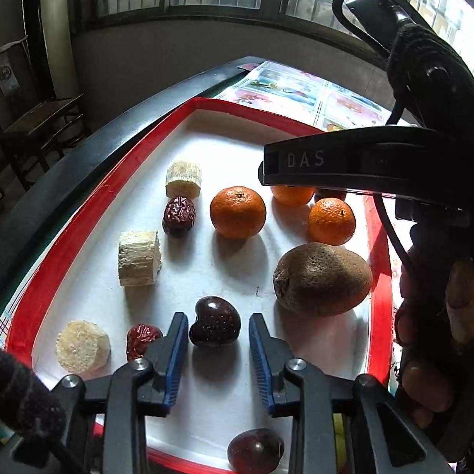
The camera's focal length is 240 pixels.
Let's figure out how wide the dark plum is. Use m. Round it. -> 0.02m.
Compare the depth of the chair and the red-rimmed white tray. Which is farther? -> The chair.
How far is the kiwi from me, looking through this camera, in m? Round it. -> 0.11m.
